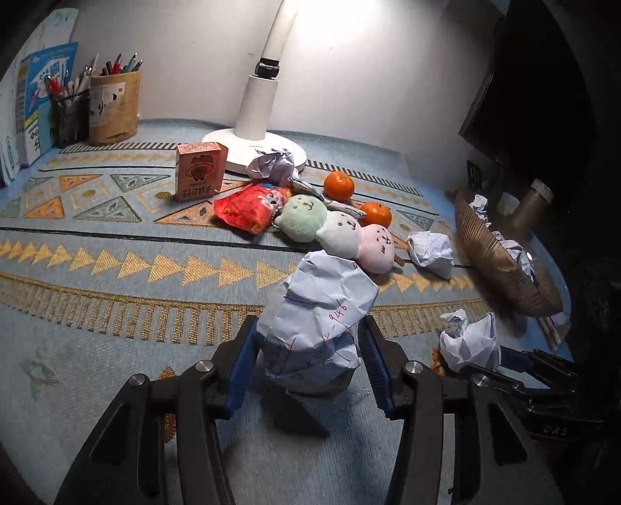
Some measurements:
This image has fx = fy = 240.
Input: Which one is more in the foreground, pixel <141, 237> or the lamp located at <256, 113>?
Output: pixel <141, 237>
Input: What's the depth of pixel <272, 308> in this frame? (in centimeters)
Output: 9.4 cm
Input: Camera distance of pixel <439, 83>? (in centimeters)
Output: 34.5 cm
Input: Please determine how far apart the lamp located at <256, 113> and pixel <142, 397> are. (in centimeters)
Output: 36.0 cm
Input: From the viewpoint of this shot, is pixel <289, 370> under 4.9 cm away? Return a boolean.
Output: false
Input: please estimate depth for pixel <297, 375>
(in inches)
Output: 3.7 in
